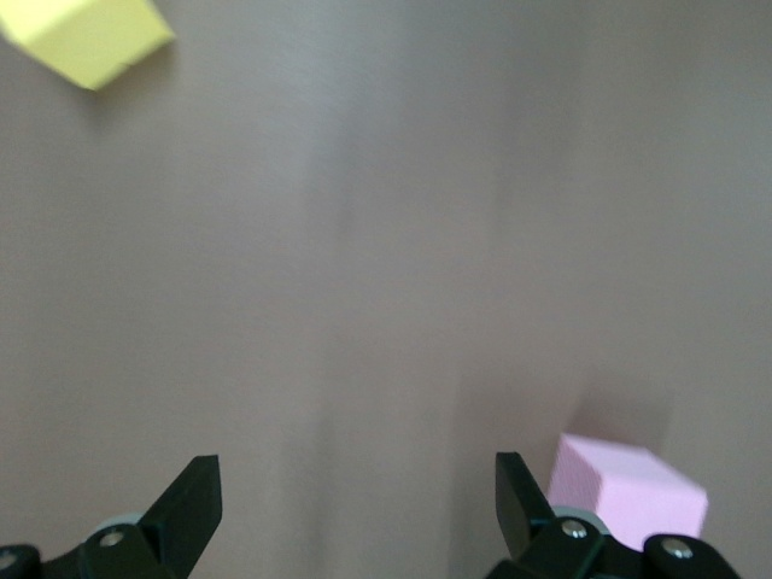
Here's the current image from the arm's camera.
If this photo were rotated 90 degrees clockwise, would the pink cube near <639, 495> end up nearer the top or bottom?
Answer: bottom
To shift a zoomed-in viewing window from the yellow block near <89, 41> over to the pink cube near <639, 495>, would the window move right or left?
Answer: right
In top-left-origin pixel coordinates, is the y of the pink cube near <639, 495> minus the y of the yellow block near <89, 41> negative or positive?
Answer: positive
